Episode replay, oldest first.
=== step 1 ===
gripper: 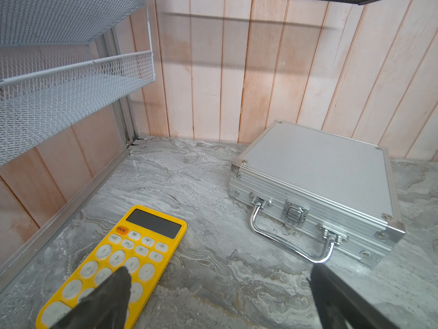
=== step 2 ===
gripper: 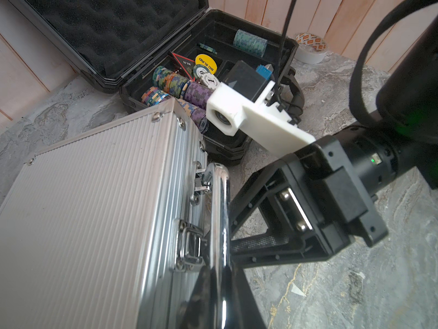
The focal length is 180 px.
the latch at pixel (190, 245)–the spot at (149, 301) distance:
3.6 centimeters
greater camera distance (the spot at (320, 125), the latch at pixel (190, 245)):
The spot at (320, 125)
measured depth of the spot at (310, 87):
41.4 centimeters
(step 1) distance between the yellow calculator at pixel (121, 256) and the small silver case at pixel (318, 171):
27.1 centimeters
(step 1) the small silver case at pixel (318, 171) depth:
26.1 centimeters
